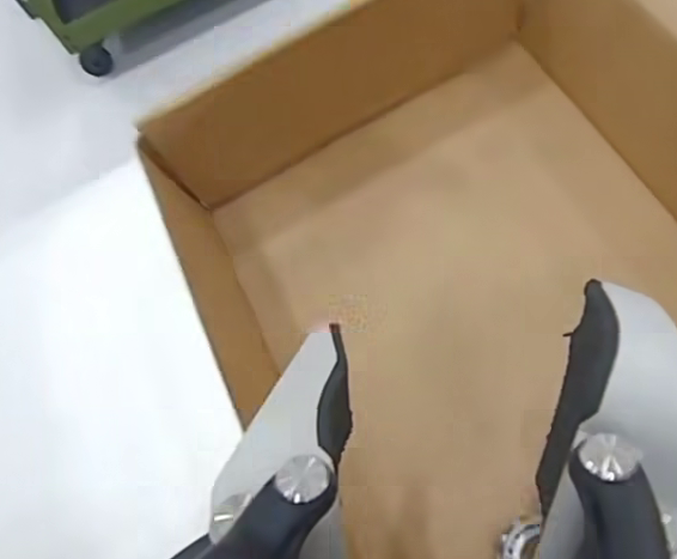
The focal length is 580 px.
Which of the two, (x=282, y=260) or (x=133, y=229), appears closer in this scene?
(x=282, y=260)

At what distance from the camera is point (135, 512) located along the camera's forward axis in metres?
0.274

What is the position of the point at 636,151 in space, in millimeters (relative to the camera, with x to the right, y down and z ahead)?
(137, -61, 252)

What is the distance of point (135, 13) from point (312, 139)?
118.9cm

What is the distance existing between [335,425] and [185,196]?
22.5 cm

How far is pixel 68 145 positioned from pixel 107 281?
114.3 cm

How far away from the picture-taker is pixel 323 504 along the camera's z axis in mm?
82

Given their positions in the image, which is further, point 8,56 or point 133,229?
point 8,56

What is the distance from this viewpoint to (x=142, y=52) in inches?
55.86

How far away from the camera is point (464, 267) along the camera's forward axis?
26.8 cm

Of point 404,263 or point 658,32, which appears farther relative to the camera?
point 404,263

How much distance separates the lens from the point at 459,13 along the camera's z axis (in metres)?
0.288

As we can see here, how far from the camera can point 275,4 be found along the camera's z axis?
136.1 centimetres

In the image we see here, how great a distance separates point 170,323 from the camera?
0.313m

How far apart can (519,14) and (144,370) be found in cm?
27.0

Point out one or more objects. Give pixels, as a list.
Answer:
- small metal bearing (516,553)

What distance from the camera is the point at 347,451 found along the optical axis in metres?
0.248

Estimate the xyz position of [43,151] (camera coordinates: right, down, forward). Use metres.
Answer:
(-0.645, -0.279, 1.362)
